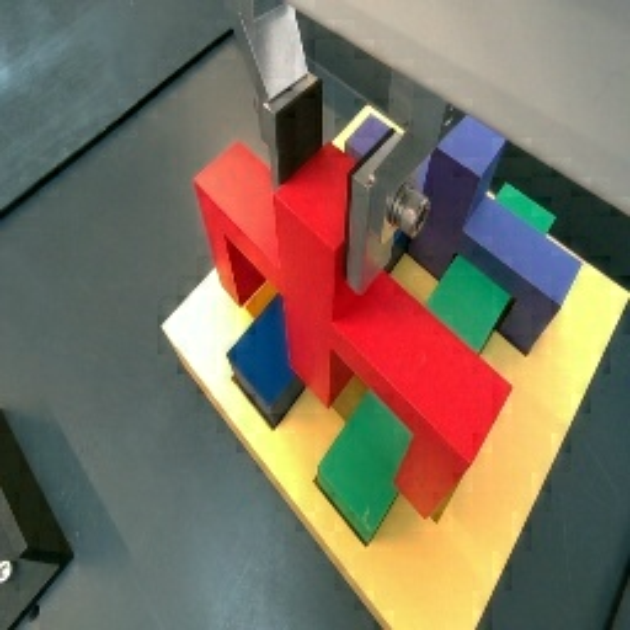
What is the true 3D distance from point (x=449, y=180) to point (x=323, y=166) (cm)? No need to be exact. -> 11 centimetres
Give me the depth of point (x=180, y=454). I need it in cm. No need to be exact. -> 29 centimetres
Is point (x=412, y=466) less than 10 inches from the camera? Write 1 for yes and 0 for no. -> 1
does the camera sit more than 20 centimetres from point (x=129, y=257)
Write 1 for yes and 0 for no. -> 1
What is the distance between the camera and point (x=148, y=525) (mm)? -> 271 millimetres
